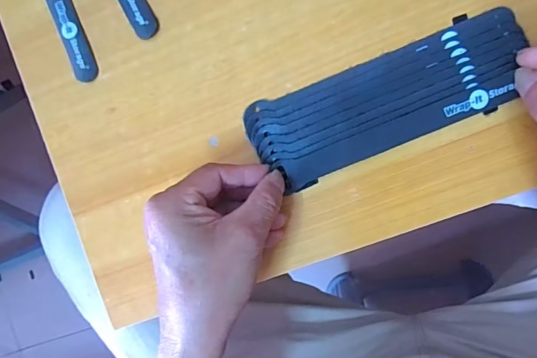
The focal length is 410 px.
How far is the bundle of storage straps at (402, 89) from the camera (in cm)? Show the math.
Endpoints: (256, 154), (528, 41)
True size ≈ 21.1 cm
Apparent size = √((528 − 256)² + (154 − 41)²) = 295 px
Distance = focal length × true size ÷ apparent size = 410 × 21.1 ÷ 295 = 29.3 cm
